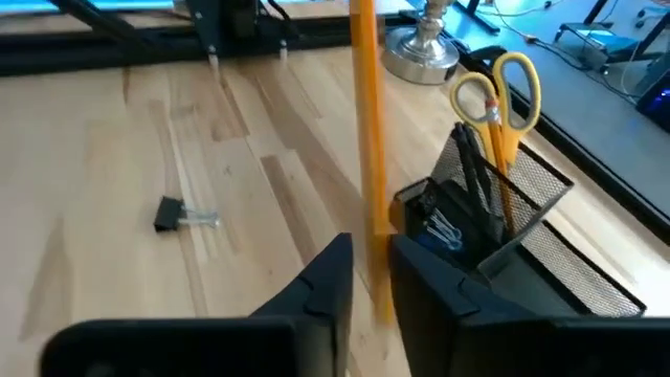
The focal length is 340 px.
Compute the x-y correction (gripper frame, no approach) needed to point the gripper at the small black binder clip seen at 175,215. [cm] left by 16.5, down by 7.7
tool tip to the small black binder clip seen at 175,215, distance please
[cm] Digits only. 26.2
